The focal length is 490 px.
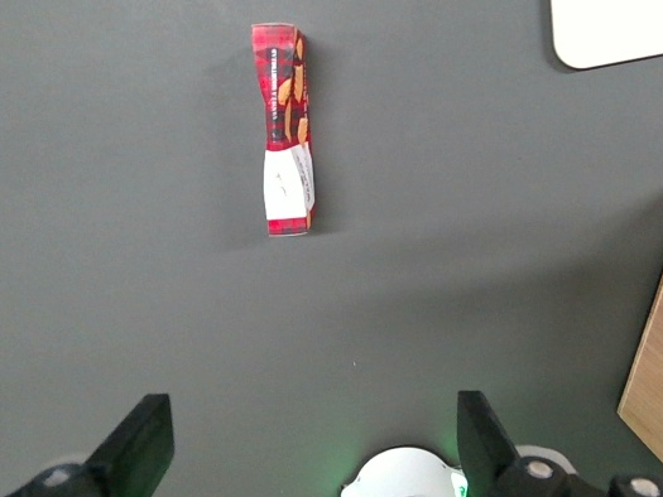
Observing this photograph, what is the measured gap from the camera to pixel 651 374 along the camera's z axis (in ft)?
1.986

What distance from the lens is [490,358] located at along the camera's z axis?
645mm

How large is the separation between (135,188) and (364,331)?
33.1cm

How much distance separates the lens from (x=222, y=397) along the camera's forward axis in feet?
2.180

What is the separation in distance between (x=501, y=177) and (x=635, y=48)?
20.2cm

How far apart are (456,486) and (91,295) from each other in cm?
55.5

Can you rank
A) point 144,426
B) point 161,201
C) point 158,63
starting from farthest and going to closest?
point 161,201
point 158,63
point 144,426

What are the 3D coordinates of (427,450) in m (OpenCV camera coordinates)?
(0.135, 0.284, 0.686)

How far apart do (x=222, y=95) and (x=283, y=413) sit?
0.418m

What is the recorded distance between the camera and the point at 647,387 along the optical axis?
61.0cm

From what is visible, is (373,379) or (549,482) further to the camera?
(373,379)

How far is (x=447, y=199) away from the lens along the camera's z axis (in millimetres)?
585

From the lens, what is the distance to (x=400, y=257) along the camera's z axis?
60.6 cm

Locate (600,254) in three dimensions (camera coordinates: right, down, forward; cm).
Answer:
(33.8, 0.7, 60.2)

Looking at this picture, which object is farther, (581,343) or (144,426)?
(581,343)

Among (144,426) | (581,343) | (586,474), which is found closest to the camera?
(144,426)

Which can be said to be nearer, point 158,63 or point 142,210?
point 158,63

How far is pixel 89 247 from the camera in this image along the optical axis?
1.988 ft

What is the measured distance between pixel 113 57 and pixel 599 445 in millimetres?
805

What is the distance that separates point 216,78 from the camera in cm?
54.9

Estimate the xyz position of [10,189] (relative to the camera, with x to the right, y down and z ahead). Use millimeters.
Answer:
(-379, -70, 586)

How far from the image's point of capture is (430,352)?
0.643 m

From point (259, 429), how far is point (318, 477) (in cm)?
11.4
